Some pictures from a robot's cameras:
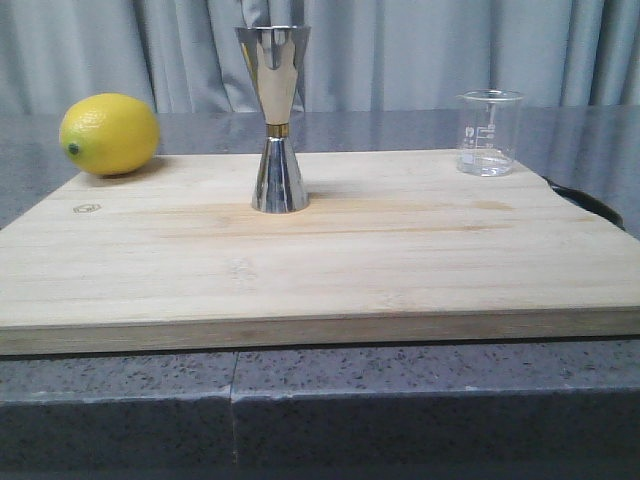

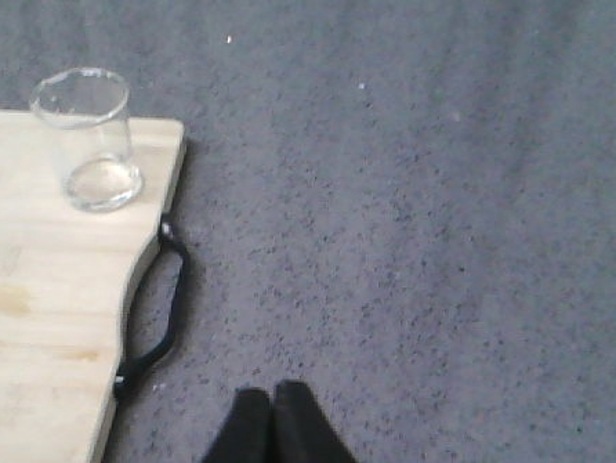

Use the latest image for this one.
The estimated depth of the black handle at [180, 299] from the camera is 33.4cm.
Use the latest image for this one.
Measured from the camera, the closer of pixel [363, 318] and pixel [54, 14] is pixel [363, 318].
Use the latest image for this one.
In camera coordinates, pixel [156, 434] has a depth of 29.1cm.
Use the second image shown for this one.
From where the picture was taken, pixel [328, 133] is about 46.0cm away.
